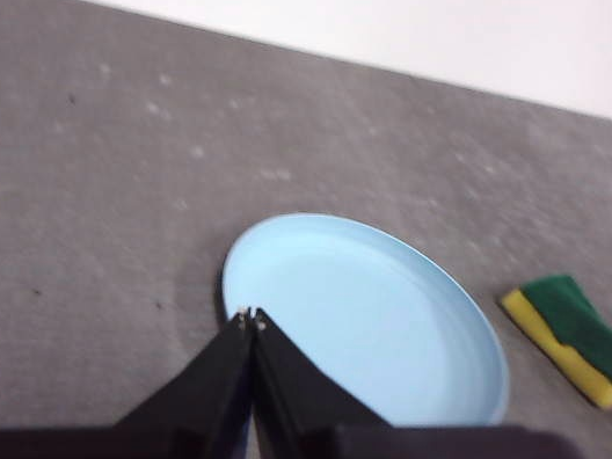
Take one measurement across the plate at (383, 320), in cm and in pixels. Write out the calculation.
Actual span ≈ 21.1 cm
Opposite edges: (244, 233), (505, 402)
Apparent span = √((505 - 244)² + (402 - 233)²) = 311 px
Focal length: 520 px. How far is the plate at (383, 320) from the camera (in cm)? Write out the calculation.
Depth = focal length · actual span / apparent span = 520 · 21.1 / 311 = 35.3 cm
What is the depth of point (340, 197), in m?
0.51
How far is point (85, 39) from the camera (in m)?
0.61
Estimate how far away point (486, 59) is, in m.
0.89
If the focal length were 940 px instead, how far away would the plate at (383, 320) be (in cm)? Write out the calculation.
Depth = focal length · actual span / apparent span = 940 · 21.1 / 311 = 63.8 cm
